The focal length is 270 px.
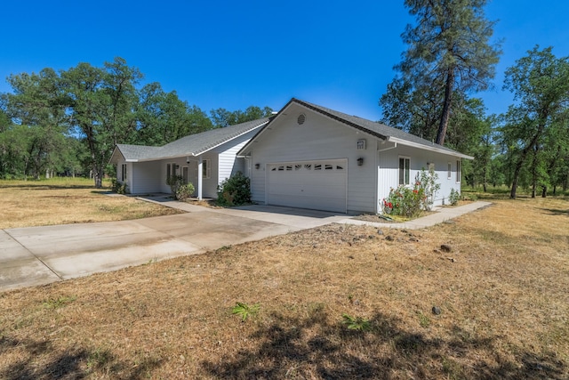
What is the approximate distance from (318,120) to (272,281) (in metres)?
8.44

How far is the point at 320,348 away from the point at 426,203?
10427 millimetres

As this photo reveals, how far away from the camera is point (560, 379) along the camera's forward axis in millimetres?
2154

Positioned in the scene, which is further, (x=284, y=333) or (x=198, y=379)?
(x=284, y=333)

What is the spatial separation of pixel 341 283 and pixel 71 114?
30.7 m

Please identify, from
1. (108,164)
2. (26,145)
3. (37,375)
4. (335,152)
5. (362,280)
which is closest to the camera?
(37,375)

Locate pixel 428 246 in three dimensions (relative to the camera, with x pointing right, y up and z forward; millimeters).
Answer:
(3104, -1222, 5852)

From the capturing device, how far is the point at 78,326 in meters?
2.77

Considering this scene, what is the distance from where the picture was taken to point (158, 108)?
32.2 metres

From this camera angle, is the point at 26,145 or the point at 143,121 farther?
the point at 26,145

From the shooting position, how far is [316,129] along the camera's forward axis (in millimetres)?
11289

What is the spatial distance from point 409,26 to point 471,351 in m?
23.7

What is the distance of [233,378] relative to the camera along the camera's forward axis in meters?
2.11

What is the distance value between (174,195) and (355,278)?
14.3 meters

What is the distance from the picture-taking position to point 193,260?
16.3 ft

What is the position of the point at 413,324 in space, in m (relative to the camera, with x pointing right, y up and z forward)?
(1.38, -1.44, 2.91)

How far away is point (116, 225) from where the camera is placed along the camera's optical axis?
820cm

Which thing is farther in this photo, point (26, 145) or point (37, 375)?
point (26, 145)

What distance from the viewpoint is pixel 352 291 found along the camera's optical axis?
3.68 m

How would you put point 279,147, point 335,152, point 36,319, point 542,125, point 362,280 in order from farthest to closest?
point 542,125 → point 279,147 → point 335,152 → point 362,280 → point 36,319

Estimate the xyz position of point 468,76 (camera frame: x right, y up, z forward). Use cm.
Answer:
(1315, 809, 1952)

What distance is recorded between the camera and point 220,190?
1459 centimetres

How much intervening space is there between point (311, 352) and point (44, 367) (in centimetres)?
217
